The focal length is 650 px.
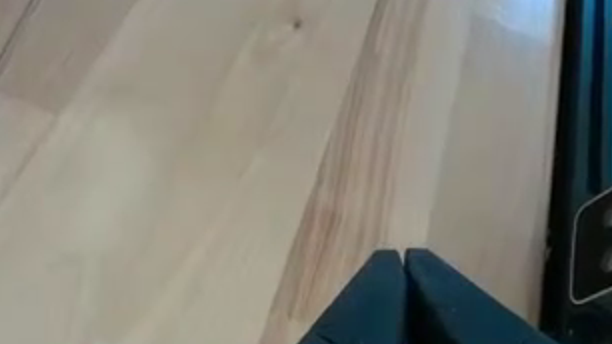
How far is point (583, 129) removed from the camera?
29.2 centimetres

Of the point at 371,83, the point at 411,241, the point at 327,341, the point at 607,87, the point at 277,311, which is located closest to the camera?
the point at 327,341

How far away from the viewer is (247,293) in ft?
0.722

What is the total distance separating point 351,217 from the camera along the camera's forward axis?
24.4 centimetres

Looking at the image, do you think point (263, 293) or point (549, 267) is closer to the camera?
point (263, 293)

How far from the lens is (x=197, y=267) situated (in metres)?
0.221

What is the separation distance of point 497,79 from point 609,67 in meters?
0.067

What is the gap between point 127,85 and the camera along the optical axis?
0.251 m

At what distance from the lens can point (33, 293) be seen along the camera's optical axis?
0.204 m

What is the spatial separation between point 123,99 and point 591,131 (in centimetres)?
20.6

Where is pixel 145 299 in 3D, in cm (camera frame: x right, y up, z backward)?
(-5.1, -4.1, -21.1)

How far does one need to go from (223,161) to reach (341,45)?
83 mm

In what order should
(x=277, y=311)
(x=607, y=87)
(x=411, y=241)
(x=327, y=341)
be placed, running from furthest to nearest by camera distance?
(x=607, y=87) → (x=411, y=241) → (x=277, y=311) → (x=327, y=341)

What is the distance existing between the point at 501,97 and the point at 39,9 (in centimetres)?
20.2

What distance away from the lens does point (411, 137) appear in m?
0.271

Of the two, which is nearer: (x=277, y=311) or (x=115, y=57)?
(x=277, y=311)

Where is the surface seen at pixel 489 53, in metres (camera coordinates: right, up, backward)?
(0.089, 0.058, -0.309)

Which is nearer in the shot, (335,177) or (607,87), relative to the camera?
(335,177)

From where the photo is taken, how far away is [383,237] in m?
0.244

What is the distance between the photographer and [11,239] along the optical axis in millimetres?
211

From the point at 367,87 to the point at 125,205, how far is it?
0.114 meters

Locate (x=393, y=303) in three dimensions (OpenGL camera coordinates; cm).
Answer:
(1.1, -1.7, -8.3)

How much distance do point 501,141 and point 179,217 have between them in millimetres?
144
